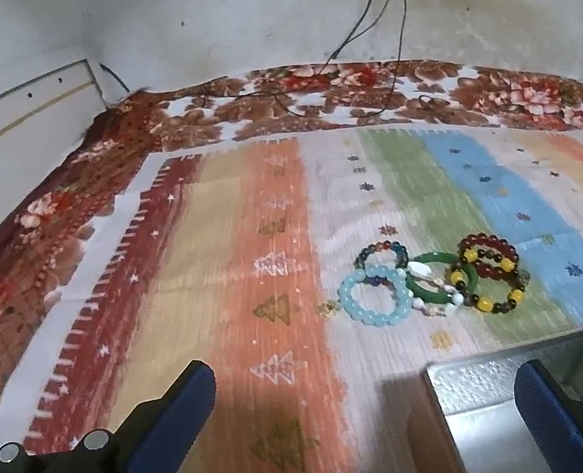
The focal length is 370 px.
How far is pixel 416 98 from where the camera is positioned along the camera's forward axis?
87.9 cm

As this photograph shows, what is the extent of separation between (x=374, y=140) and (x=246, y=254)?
15.19 inches

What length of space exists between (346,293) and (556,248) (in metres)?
0.262

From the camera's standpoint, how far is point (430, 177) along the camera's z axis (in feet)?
1.734

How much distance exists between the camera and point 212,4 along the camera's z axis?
95.3 cm

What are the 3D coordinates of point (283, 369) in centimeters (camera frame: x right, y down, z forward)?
(-0.9, 10.0, 26.7)

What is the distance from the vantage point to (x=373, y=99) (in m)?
0.883

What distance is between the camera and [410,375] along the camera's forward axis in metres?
0.248

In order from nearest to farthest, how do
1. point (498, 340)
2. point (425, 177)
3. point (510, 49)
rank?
point (498, 340) < point (425, 177) < point (510, 49)

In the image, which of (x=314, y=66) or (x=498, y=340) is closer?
(x=498, y=340)

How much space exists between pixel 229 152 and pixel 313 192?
0.247 m

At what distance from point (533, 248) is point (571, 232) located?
0.275 ft

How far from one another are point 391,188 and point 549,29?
1.030 m

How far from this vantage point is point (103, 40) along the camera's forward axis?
0.998 metres

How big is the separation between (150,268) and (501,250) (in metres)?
0.403

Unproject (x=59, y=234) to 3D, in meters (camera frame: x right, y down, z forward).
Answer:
(-0.369, -0.010, 0.496)

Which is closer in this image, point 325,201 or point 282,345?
point 282,345

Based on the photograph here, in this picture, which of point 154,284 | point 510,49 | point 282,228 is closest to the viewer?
point 154,284

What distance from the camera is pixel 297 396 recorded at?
0.244 m

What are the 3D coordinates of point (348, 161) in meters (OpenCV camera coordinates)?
(0.091, -0.126, 0.596)

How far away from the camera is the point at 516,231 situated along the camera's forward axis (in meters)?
0.390

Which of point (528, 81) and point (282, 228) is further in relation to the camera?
point (528, 81)

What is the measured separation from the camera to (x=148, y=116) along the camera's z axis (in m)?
0.896
